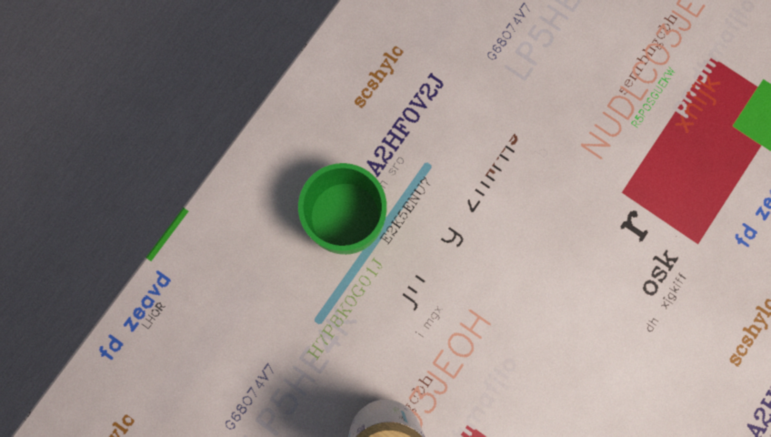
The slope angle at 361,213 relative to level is 0°.
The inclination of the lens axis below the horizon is 82°.
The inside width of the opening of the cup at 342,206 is 2.1 inches.
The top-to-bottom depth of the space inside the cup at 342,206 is 2.0 inches.
